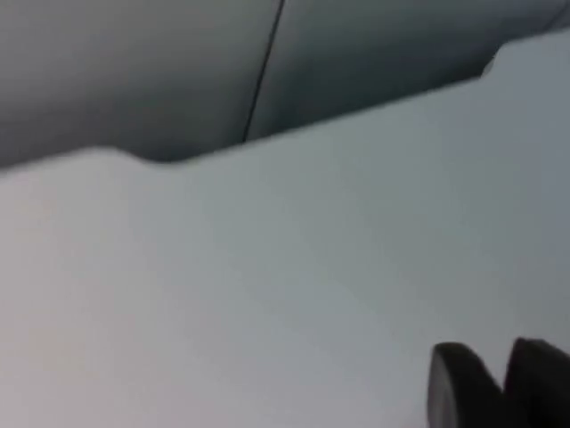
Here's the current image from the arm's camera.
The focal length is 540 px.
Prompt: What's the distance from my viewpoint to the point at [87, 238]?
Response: 38.6 centimeters

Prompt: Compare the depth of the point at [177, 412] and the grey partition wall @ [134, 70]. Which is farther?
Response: the grey partition wall @ [134, 70]

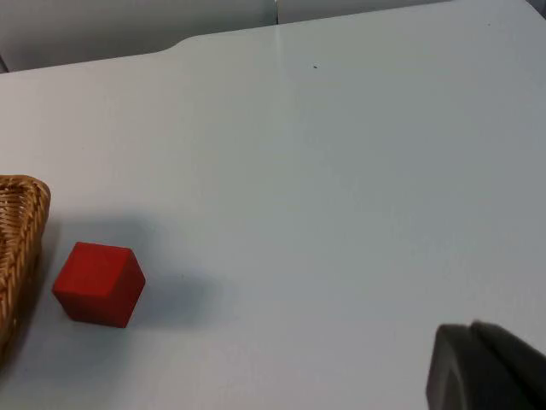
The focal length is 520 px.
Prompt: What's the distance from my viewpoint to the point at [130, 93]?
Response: 64.5 centimeters

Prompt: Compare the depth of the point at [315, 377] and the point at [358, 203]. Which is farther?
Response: the point at [358, 203]

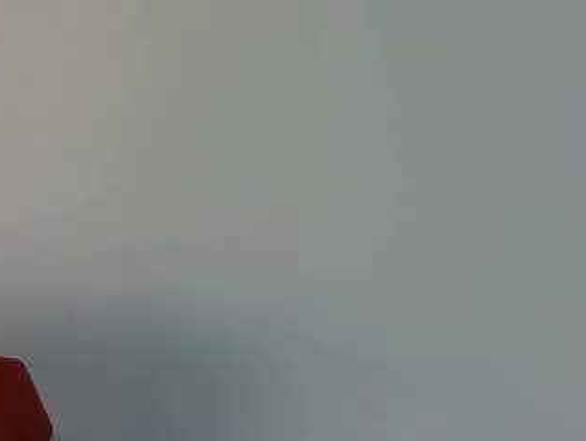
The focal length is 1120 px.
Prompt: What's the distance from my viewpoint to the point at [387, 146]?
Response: 55.4 centimeters

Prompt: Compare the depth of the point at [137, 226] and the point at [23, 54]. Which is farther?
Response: the point at [23, 54]

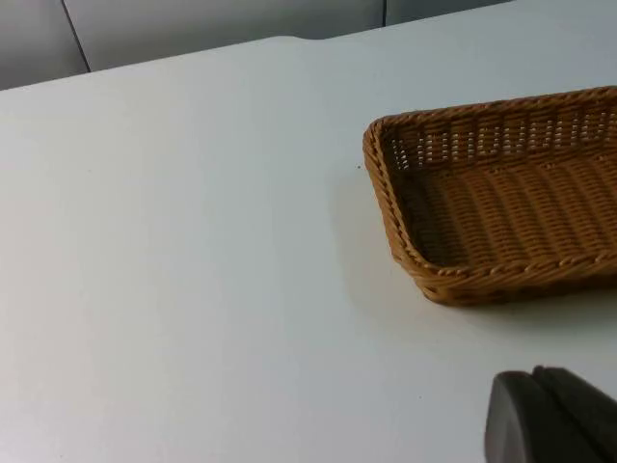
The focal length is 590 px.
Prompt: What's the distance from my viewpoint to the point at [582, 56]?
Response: 67.6 centimeters

